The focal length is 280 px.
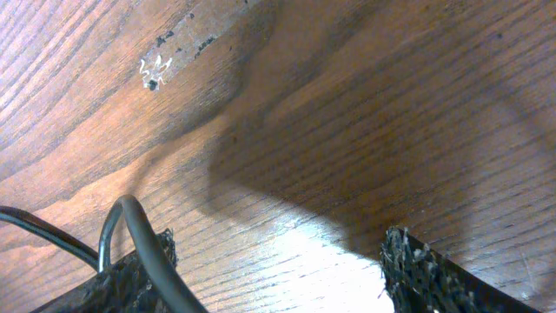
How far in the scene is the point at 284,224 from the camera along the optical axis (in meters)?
0.11

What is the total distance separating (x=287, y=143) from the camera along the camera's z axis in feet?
0.33

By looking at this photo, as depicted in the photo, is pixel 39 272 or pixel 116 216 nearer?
pixel 116 216

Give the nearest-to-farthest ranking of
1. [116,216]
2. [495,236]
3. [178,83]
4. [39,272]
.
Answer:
[495,236] → [178,83] → [116,216] → [39,272]

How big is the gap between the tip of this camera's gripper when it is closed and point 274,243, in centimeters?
1.5

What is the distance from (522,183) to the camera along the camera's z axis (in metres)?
0.08

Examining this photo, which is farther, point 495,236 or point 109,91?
point 109,91

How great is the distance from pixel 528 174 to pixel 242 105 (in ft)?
0.30

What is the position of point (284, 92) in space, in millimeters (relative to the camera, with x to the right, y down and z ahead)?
(3, -22, 99)

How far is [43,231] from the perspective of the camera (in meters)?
0.16

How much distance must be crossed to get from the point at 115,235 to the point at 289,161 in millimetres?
100

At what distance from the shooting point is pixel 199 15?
0.10 meters

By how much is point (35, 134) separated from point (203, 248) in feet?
0.37

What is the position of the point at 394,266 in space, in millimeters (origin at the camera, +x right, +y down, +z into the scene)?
(34, 32, 80)

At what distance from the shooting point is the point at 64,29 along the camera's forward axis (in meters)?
0.13

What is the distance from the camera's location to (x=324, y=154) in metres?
0.10

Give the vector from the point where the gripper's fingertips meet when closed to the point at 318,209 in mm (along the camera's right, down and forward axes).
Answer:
(16, -15, 7)

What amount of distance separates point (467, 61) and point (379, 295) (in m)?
0.08

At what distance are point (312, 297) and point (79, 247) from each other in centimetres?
12.7

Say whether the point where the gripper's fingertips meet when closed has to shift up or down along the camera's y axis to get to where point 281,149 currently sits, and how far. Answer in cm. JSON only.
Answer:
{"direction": "up", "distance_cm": 3.7}

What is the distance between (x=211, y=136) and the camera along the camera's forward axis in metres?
0.11

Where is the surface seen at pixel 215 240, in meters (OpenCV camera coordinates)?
(-0.025, 0.036, 0.119)

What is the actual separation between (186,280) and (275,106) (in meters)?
0.09

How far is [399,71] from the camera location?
0.283 ft

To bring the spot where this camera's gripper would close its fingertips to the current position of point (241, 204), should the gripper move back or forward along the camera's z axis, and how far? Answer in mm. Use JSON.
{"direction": "forward", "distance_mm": 18}

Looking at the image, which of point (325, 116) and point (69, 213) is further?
point (69, 213)

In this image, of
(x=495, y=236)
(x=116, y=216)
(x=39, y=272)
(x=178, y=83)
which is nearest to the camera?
(x=495, y=236)
